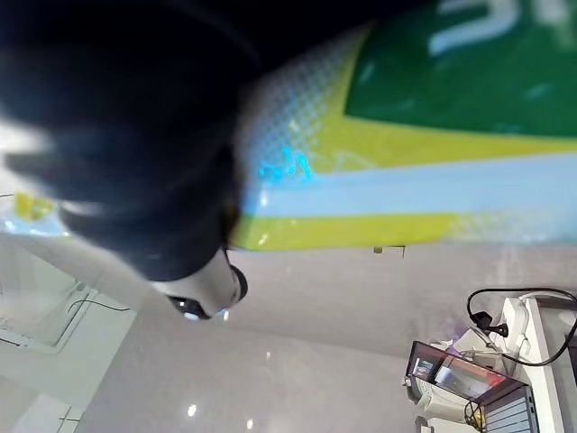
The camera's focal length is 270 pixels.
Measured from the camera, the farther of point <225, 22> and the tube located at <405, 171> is the tube located at <405, 171>.
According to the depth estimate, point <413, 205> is 3.1 inches from the camera.
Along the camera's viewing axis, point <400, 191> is 3.0 inches out.
